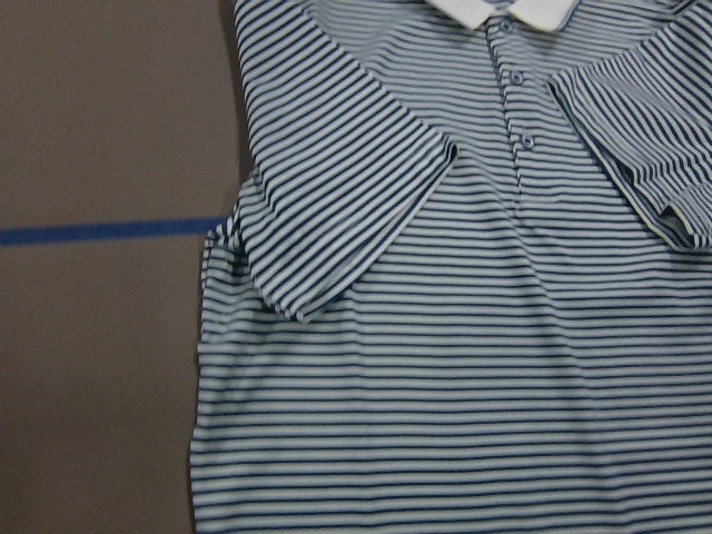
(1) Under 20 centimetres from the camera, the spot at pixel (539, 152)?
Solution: No
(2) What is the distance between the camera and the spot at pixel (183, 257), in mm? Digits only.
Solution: 283
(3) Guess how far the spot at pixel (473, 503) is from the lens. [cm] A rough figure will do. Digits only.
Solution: 27
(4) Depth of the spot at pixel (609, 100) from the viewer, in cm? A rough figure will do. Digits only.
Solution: 38
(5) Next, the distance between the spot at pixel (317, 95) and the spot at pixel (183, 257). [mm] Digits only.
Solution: 129
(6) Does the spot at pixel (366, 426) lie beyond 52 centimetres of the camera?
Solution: No
